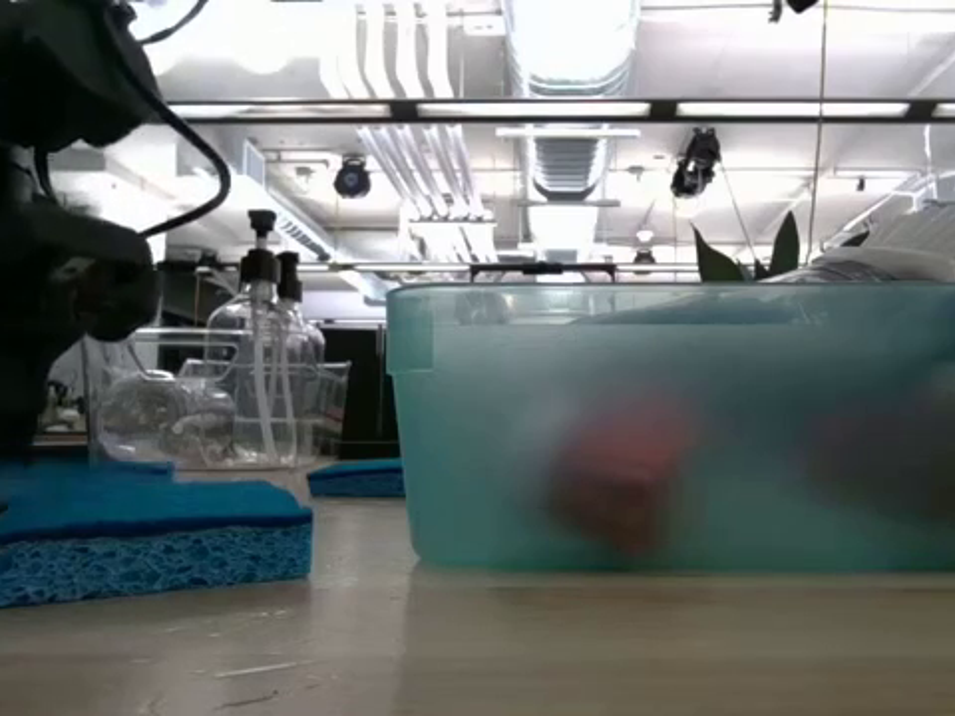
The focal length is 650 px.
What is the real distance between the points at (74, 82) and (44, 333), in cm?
11.5
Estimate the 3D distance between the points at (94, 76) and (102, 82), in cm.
0.4
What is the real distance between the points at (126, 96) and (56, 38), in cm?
3.3
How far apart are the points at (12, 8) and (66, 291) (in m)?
0.124
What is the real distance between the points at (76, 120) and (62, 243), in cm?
8.4
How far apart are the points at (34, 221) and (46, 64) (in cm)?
8.0
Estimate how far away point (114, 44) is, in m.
0.310
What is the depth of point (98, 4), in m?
0.312
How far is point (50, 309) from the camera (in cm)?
30.5
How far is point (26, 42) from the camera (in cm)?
27.9
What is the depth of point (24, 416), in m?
0.303
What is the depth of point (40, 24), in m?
0.275
